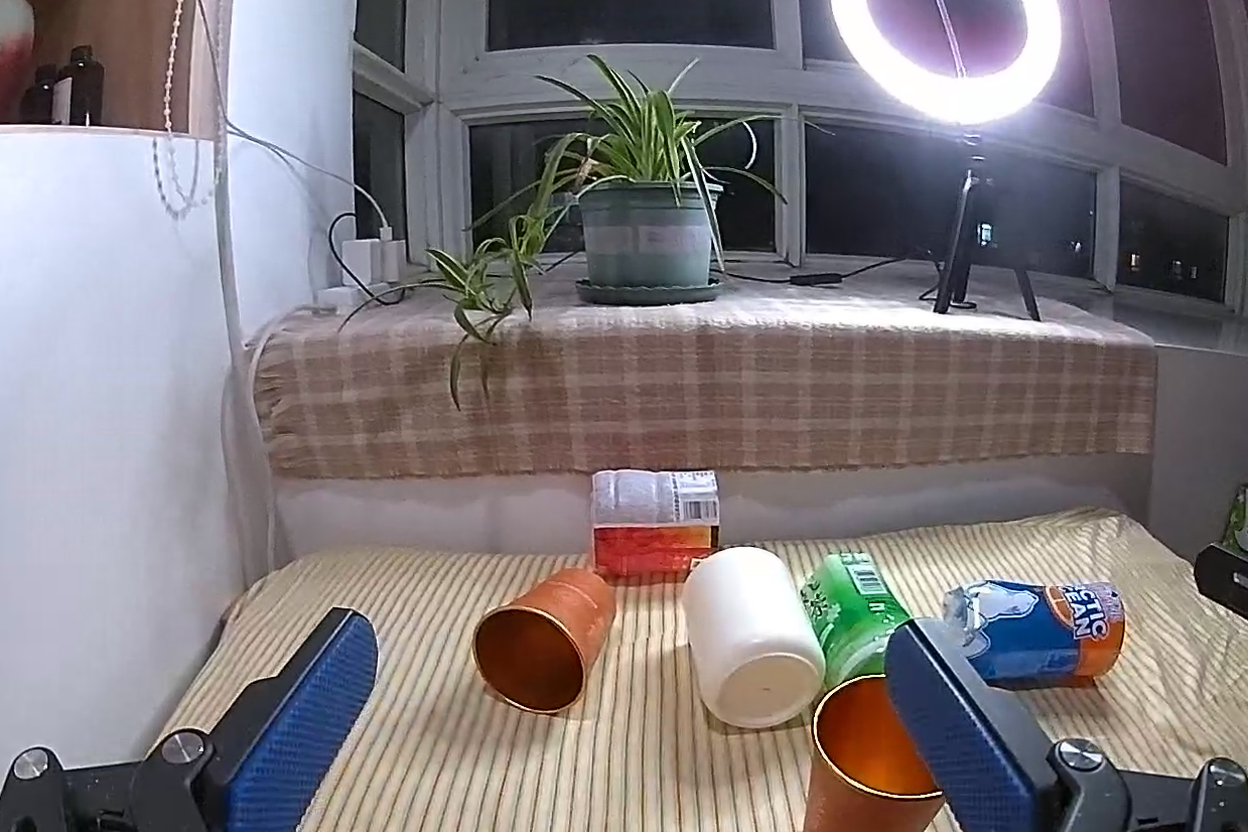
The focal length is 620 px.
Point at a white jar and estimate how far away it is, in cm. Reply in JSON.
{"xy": [759, 659], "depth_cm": 30.2}
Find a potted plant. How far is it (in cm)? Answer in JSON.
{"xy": [648, 194], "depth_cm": 53.9}
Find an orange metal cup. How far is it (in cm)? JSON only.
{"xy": [871, 791], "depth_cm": 18.7}
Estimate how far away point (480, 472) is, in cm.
52.8
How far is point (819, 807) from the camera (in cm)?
21.4
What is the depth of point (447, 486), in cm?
53.5
